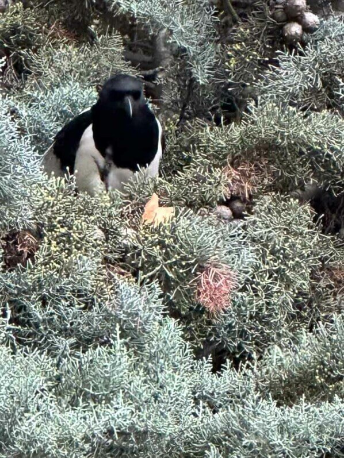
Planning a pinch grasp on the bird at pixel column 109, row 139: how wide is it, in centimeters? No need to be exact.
About 12cm.
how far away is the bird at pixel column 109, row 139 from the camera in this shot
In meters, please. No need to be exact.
About 1.60m.
